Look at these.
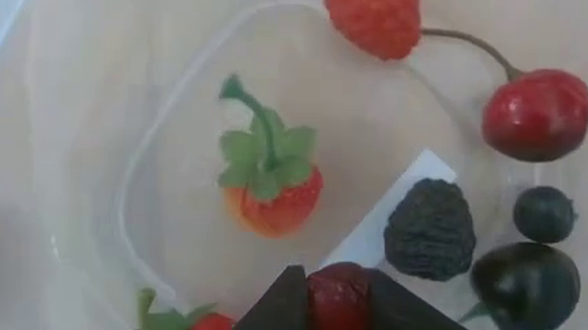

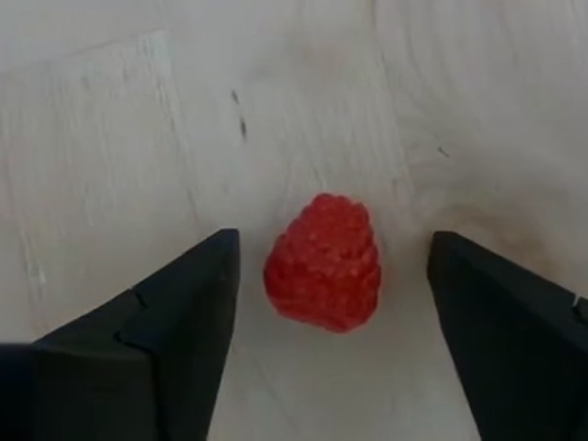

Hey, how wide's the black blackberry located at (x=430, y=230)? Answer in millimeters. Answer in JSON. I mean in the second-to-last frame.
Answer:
{"answer_mm": 24}
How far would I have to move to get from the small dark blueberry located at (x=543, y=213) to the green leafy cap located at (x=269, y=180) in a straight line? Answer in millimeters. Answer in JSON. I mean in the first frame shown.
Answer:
{"answer_mm": 74}
